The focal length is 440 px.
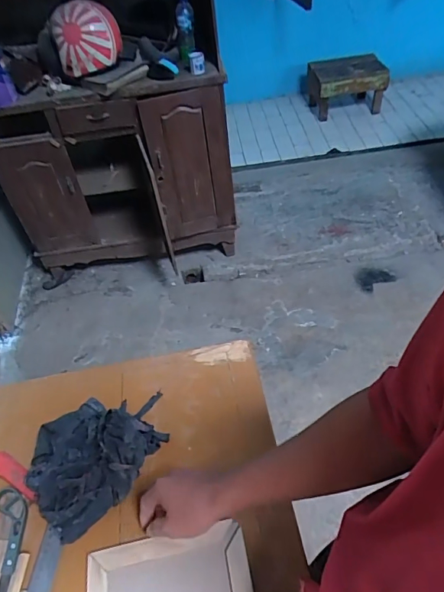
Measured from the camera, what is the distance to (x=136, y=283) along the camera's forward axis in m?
2.122

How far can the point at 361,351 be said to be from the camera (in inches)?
69.16

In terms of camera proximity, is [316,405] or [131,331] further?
[131,331]

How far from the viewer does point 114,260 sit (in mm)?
2147

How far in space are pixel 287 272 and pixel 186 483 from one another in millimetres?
1657

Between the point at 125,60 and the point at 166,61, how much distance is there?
0.478 ft

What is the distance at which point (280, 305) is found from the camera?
1966 millimetres

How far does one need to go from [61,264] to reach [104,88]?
90.0 cm

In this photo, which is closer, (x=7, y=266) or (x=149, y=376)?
(x=149, y=376)

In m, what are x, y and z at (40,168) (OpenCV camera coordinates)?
(-0.716, -0.501, 1.708)

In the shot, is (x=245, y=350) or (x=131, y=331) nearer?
(x=245, y=350)

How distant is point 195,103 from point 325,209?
1.049 meters

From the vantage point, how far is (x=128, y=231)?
1.998 metres

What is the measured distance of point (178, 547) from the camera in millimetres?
575

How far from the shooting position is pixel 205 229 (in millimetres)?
2028

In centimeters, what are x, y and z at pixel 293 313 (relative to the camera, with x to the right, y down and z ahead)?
(31.3, 7.9, 193.0)

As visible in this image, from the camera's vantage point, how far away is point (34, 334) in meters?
1.889

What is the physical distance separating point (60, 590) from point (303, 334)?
1.429m

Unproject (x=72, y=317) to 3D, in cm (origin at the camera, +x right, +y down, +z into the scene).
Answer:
(-67.8, 9.8, 195.5)

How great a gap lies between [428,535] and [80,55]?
5.398ft

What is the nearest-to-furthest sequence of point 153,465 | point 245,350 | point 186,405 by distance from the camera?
point 153,465, point 186,405, point 245,350

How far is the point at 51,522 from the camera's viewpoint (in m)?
0.598

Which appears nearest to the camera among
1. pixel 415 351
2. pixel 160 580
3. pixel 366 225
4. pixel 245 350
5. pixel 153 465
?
pixel 415 351
